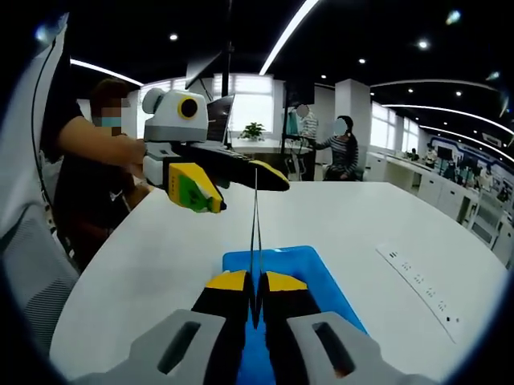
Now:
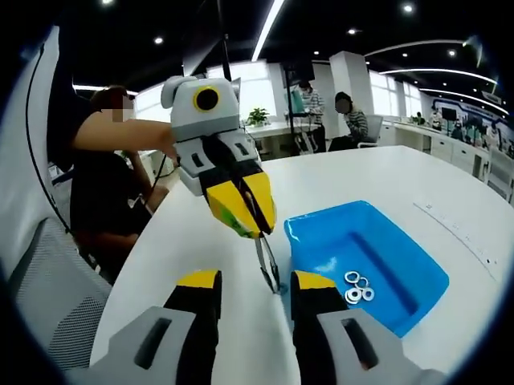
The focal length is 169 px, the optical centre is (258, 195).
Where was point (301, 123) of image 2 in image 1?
[293, 145]
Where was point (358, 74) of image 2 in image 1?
[360, 104]
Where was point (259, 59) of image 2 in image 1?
[266, 74]
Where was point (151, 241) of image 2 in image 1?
[118, 242]
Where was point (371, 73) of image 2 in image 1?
[374, 104]
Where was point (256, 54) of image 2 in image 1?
[265, 69]
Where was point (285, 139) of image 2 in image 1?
[275, 158]
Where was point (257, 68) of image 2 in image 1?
[263, 82]
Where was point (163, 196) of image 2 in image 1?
[143, 196]
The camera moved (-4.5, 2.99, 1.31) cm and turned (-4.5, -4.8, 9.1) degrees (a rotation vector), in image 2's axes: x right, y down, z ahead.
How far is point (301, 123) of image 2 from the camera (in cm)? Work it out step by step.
Same point in image 1: (293, 145)
Lens distortion: too large to triangulate
Depth ≈ 196.6 cm
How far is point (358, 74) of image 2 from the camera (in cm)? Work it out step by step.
Same point in image 1: (360, 104)
Lens distortion: too large to triangulate
Depth ≈ 264.2 cm
